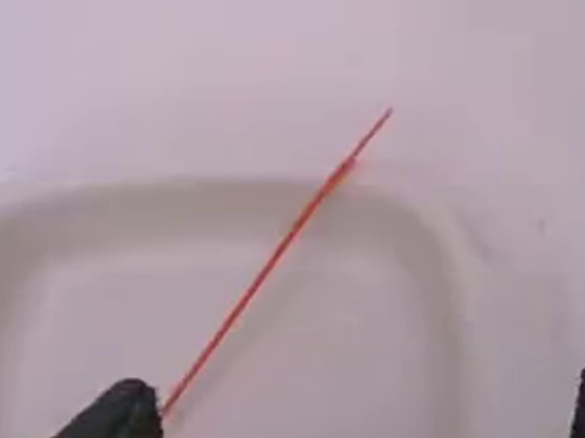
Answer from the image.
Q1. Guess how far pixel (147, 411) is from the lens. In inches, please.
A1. 3.8 in or so.

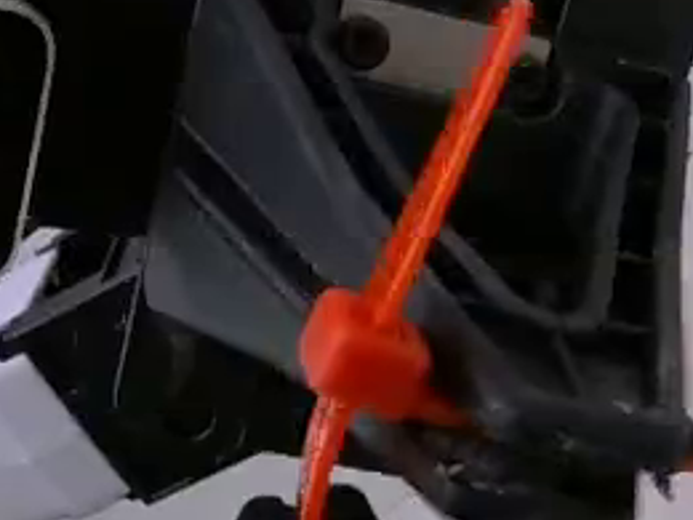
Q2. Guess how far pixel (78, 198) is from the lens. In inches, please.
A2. 6.5 in or so.

